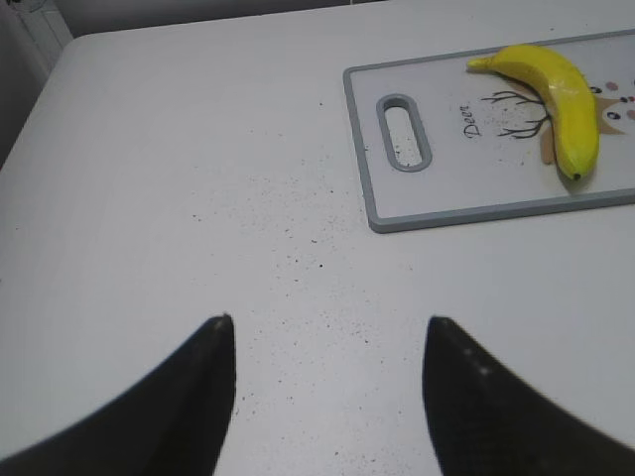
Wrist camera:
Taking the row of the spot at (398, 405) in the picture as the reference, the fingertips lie above it.
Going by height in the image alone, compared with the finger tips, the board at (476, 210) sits higher.
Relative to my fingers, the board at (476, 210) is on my right.
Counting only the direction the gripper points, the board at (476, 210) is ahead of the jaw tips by 28.1 cm.
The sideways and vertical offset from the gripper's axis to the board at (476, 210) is 12.5 cm right and 5.9 cm down.
